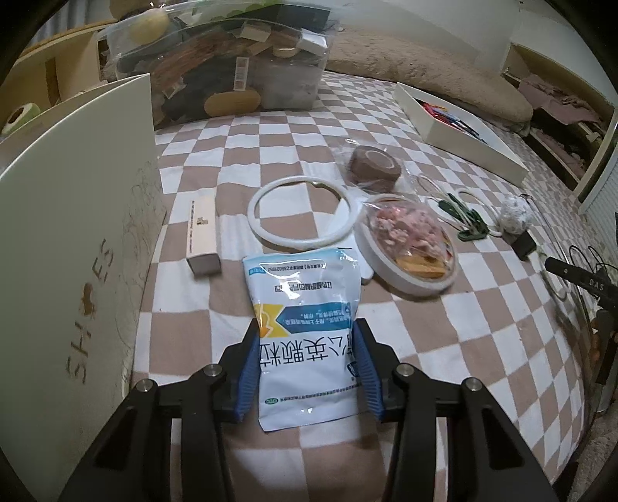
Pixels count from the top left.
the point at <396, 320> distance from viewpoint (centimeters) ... 13.6
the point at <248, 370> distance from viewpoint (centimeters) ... 8.4
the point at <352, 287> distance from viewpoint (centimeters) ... 12.8
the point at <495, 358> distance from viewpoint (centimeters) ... 12.3
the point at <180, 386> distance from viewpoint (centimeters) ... 6.9
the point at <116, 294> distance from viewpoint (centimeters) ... 9.0
